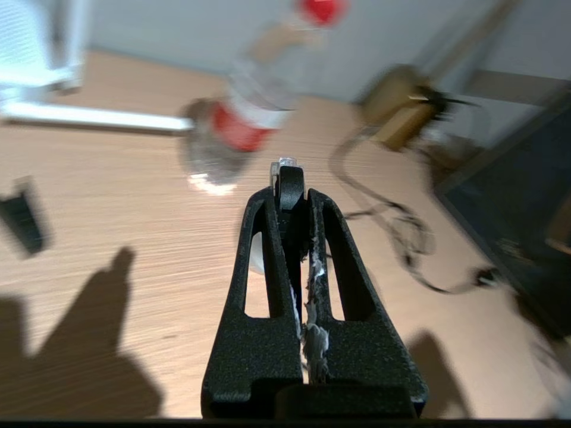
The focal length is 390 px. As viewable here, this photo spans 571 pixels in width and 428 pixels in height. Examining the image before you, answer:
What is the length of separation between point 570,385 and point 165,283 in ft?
2.01

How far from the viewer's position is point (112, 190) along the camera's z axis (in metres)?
0.36

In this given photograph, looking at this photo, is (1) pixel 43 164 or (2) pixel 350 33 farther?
(2) pixel 350 33

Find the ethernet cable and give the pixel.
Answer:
(284, 169)

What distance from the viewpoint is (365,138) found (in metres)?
0.72

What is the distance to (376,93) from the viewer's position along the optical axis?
2.312 feet

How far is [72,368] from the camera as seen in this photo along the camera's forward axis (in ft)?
0.85

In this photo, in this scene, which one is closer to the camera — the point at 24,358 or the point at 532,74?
the point at 24,358

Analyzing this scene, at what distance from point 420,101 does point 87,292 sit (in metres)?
0.58

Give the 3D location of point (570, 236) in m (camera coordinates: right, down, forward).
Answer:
(0.424, 0.034, 0.609)

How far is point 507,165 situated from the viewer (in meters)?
0.63

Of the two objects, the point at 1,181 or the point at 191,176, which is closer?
the point at 1,181

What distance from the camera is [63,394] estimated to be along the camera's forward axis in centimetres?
24.8

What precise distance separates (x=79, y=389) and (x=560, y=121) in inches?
26.08

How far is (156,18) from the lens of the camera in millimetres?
444

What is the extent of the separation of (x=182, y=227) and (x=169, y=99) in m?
0.19

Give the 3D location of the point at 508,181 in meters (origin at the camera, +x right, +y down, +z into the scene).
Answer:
(0.347, -0.051, 0.633)

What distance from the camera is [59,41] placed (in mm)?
374
